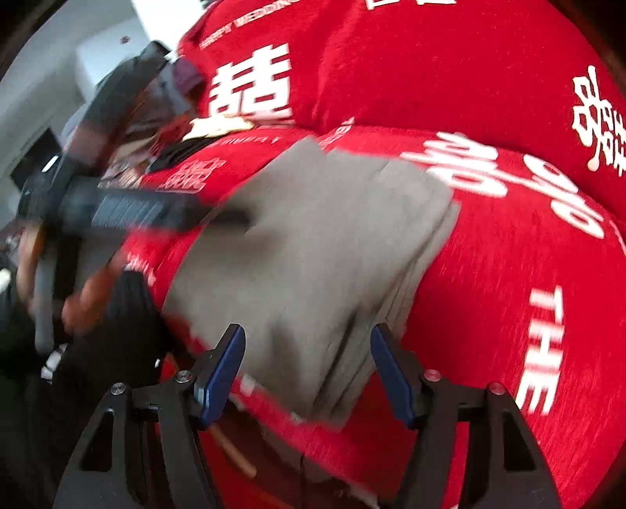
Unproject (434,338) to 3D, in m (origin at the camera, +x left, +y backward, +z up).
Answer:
(-0.093, -0.153, -0.052)

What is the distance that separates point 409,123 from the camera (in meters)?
0.397

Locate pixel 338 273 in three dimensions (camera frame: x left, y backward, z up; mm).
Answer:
(-20, -158, -4)

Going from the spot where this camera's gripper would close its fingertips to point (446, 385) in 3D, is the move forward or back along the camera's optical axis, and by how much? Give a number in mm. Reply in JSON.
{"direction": "back", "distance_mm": 64}

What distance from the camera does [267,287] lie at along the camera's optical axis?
17.4 centimetres

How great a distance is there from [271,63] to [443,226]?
2.087ft

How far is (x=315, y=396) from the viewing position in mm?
127

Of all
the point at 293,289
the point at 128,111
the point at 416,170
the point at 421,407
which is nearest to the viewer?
the point at 421,407

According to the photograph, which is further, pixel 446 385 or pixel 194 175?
pixel 194 175

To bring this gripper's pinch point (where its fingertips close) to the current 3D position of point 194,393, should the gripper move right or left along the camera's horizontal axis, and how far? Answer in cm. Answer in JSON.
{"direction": "left", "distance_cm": 3.9}

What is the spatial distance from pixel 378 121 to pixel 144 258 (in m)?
0.558

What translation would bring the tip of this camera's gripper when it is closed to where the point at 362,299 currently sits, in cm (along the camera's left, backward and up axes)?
(-3.2, -1.1, 1.7)

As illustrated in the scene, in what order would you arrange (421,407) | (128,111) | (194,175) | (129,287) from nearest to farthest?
(421,407), (128,111), (129,287), (194,175)

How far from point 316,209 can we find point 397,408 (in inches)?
6.86

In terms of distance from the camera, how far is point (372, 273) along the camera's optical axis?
149 mm

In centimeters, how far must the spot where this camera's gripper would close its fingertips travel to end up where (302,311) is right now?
2.4

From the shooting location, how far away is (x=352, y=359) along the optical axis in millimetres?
137

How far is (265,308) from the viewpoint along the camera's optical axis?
165 millimetres

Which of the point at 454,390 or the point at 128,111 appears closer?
the point at 454,390

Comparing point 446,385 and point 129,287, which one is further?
point 129,287

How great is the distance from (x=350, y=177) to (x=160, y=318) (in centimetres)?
36.0

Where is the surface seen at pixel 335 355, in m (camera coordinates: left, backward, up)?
(-0.017, -0.135, -0.052)

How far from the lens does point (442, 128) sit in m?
0.360

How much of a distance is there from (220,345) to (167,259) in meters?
0.335

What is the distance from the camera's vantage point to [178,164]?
0.584 meters

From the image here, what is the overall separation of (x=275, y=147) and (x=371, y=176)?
383mm

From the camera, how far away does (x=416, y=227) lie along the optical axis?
16.2 cm
